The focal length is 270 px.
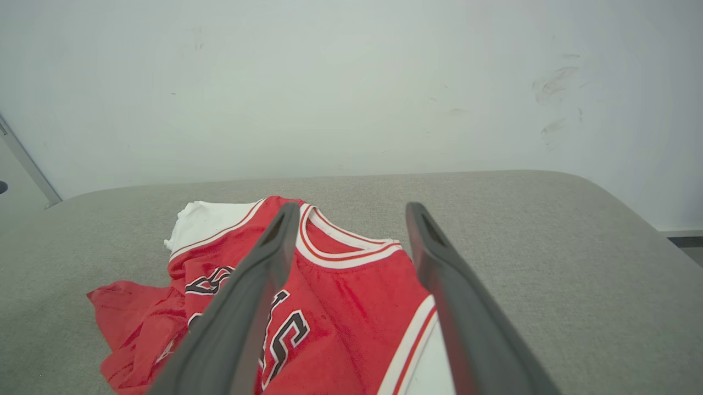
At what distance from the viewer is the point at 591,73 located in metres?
0.517

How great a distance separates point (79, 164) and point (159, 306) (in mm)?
820

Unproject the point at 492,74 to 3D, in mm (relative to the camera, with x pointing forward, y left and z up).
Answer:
(538, -290, 245)

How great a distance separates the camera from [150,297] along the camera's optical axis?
28.1 cm

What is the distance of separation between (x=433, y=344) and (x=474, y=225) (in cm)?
17.7

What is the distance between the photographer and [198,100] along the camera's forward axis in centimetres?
62.2

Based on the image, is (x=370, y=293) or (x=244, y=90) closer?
(x=370, y=293)

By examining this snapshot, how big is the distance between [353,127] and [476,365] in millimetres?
598

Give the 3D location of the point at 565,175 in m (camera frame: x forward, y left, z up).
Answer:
(0.467, -0.385, 0.034)

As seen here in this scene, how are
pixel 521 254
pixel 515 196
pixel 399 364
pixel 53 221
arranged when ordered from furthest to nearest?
pixel 53 221, pixel 515 196, pixel 521 254, pixel 399 364

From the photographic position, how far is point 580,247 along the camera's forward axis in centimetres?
30.0

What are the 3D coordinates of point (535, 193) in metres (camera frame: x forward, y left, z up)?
(0.403, -0.283, 0.003)

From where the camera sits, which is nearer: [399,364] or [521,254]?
[399,364]

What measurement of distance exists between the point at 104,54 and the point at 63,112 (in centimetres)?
24.0

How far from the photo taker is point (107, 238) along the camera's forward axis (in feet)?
1.297

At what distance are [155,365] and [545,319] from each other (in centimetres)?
32.9

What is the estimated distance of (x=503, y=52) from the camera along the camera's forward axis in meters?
0.516

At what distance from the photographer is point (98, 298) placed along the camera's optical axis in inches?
10.51

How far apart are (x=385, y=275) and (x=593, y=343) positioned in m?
0.184

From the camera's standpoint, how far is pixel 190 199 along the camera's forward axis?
0.483 meters

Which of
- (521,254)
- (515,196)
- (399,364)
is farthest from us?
(515,196)

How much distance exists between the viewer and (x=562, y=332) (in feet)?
0.730

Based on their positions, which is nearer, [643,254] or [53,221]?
[643,254]
